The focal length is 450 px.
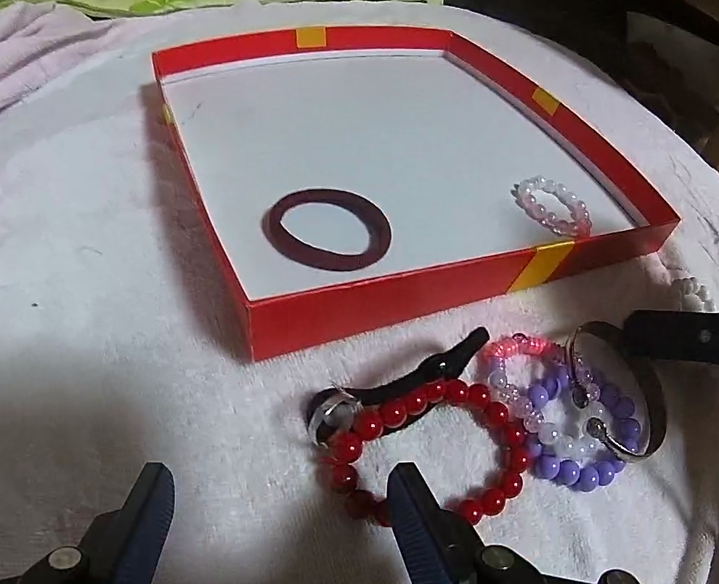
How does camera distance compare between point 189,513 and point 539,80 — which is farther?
point 539,80

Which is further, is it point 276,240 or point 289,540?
point 276,240

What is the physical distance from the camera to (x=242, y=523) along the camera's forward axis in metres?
0.12

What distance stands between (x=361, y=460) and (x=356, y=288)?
0.184ft

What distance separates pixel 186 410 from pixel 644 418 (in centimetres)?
19.2

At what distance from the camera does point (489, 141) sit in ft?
0.89

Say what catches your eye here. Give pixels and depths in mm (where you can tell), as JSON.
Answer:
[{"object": "pale pink bead bracelet", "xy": [552, 205]}, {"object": "metal bangle", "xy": [641, 397]}, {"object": "purple bead bracelet", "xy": [585, 434]}, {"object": "red box lid", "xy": [393, 311], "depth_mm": 162}, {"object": "dark maroon ring", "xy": [327, 228]}, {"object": "red bead bracelet", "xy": [423, 447]}]

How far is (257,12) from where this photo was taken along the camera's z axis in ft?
1.52

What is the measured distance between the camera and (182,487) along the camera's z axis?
12.4cm

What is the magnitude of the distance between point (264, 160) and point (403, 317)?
0.381ft

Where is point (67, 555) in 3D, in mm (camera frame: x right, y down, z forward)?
(-53, 48, 58)

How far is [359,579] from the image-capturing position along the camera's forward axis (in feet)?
0.38

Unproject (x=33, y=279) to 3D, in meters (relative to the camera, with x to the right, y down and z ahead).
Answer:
(-0.151, -0.011, 0.170)

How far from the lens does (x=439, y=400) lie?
149mm

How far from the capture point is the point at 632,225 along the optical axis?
0.829ft

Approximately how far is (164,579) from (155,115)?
0.27 meters

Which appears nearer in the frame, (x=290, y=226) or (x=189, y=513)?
(x=189, y=513)

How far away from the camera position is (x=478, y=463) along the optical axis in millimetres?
144
